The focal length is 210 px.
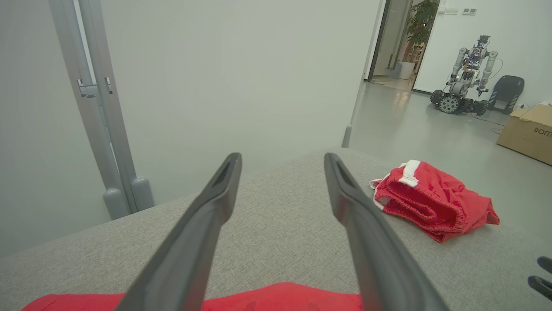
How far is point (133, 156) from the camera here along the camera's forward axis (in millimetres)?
537

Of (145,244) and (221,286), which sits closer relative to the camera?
(221,286)

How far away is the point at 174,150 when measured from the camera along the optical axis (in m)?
0.60

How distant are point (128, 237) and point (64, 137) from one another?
334 millimetres

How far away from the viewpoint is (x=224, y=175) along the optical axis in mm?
89

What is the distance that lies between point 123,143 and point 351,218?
59.0 centimetres

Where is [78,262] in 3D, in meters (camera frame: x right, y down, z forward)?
(-0.215, 0.117, 0.221)

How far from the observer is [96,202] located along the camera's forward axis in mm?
510

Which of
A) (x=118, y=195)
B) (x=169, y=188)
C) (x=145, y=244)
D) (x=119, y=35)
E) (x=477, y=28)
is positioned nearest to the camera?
(x=145, y=244)

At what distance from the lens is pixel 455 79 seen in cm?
308.8

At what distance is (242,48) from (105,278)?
0.58 m

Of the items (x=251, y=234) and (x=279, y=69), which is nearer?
(x=251, y=234)

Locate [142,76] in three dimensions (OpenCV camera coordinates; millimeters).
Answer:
(-306, -182, 473)

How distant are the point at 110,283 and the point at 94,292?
0.56 inches

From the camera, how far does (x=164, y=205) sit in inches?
12.78

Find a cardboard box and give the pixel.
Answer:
[527, 131]

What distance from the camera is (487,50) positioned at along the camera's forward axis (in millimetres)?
2852

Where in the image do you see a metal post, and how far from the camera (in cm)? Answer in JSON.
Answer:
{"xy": [101, 108], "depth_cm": 44.7}

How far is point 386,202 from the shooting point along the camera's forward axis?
33.3 centimetres
